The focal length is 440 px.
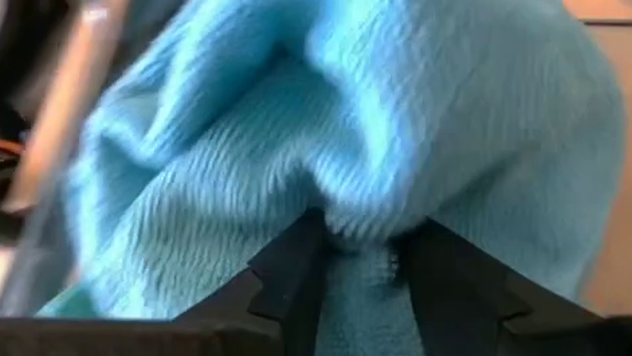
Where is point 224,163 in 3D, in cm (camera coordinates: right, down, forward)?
(-1.8, -0.3, 8.9)

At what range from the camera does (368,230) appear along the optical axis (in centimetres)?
8.6

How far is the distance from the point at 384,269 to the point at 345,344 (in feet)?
0.07

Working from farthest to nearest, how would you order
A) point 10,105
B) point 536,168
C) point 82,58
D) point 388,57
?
point 10,105 → point 82,58 → point 536,168 → point 388,57

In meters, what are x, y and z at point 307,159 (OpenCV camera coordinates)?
(-0.002, -0.004, 0.086)

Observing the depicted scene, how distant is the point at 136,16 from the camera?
189 mm

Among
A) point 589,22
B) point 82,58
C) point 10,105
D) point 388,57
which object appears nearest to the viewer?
point 388,57

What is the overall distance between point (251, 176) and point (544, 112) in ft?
0.21

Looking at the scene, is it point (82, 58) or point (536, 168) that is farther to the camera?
point (82, 58)

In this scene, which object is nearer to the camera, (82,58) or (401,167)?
(401,167)

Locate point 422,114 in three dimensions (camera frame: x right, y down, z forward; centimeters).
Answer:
(1.9, -1.1, 7.7)

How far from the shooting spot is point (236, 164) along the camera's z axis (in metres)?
0.09

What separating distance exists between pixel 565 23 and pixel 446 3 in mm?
36

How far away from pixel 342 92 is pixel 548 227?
2.39 inches

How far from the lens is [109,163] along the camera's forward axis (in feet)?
0.34

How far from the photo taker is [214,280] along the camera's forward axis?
0.300 ft

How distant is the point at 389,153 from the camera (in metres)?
0.08

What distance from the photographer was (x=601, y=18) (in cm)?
16.9

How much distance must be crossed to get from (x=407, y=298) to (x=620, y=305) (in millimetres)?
156

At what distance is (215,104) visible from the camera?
3.53 inches

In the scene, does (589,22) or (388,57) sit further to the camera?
(589,22)

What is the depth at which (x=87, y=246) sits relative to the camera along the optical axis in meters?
0.10
